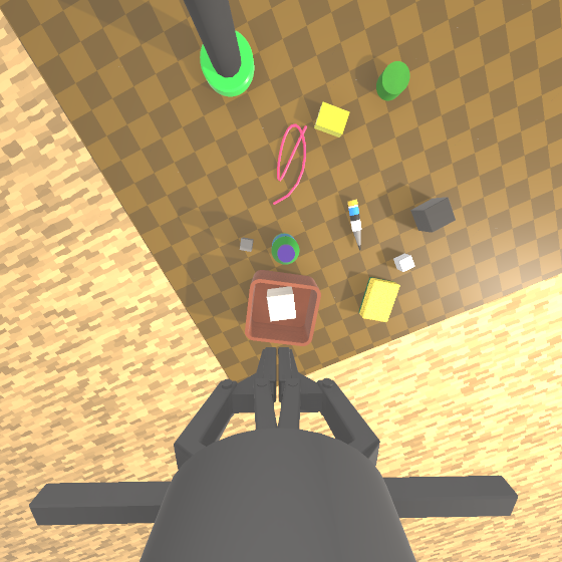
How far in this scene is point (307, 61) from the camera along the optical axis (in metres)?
0.423

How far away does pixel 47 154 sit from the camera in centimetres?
120.2

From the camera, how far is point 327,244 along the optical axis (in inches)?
20.25

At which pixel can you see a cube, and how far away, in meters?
(281, 303), 0.489 meters

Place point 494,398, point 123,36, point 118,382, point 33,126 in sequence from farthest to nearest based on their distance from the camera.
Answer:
point 494,398
point 118,382
point 33,126
point 123,36

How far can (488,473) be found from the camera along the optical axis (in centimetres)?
190.1

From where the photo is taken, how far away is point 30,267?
136.0 cm

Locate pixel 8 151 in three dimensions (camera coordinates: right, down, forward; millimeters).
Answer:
(-1357, -647, 1194)

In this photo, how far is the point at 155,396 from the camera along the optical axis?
1626 mm

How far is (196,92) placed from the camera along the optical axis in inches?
17.01

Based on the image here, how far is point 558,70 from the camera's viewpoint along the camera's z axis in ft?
1.428

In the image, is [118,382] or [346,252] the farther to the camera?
[118,382]

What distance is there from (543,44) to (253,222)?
604 millimetres

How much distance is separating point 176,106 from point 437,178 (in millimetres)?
519

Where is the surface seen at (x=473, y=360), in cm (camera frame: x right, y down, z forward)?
(128.5, 53.3, 160.3)

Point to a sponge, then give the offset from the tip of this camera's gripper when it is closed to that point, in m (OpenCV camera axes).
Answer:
(378, 299), offset (0.214, -0.002, 0.386)

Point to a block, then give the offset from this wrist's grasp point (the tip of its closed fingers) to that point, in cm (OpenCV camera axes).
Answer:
(331,119), offset (9.3, -33.0, 29.4)

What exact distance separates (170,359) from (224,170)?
143.4 centimetres

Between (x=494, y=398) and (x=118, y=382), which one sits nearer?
(x=118, y=382)

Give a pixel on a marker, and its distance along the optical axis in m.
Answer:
(355, 220), 0.483 m

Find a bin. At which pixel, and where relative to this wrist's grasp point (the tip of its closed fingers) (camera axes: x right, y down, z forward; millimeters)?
(286,328), offset (15, 66, 413)

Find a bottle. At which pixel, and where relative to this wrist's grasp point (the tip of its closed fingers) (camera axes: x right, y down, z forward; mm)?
(285, 249), offset (10, -96, 273)

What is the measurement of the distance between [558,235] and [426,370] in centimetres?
135.6
